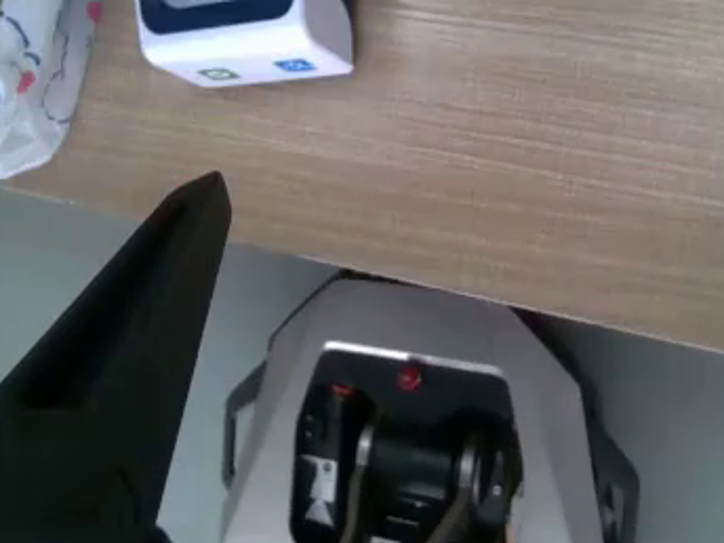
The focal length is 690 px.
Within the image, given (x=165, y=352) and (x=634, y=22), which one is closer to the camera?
(x=165, y=352)

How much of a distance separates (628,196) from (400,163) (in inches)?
4.56

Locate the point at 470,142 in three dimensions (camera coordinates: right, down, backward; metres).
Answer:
(0.055, -0.065, -0.340)

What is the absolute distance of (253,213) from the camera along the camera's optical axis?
0.394 meters

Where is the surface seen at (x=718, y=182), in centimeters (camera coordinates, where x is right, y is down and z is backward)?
(16.1, -4.0, -29.3)

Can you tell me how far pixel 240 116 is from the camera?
0.393 meters

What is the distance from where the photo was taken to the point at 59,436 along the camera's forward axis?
74 millimetres

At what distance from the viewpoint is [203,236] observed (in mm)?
108

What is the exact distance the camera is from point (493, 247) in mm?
338

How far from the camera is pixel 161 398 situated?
0.095 meters

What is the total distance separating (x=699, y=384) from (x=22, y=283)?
131.9 centimetres

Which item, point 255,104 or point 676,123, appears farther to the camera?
point 255,104

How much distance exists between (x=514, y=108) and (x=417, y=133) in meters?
0.052

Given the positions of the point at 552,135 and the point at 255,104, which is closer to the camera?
the point at 552,135

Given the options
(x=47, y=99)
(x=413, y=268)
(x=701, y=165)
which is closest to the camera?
(x=701, y=165)

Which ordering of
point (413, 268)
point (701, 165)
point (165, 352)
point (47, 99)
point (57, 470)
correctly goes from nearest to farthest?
point (57, 470)
point (165, 352)
point (701, 165)
point (413, 268)
point (47, 99)

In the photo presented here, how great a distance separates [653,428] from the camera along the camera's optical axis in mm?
1018

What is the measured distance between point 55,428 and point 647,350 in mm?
1061

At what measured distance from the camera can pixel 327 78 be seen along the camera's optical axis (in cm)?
37.0

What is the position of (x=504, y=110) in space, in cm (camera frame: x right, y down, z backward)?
(7.1, -8.0, -33.1)

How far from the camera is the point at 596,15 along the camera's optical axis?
310 mm

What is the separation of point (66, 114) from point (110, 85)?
0.035m
